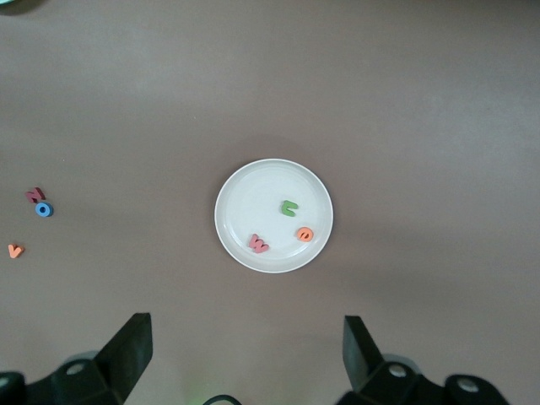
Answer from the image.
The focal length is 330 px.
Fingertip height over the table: 41 centimeters
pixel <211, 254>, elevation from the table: 0 centimeters
